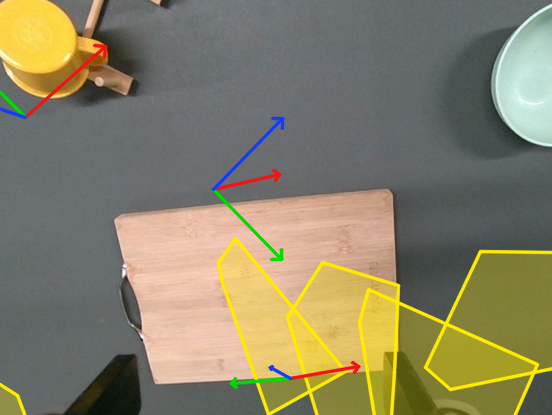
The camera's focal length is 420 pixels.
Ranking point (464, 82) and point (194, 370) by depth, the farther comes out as point (194, 370).
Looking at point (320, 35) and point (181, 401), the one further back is point (181, 401).
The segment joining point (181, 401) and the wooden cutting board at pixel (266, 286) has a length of 22 cm.
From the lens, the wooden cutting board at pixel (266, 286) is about 52 cm away.
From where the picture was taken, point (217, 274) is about 52 cm away.
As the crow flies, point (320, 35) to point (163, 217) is 27 cm.
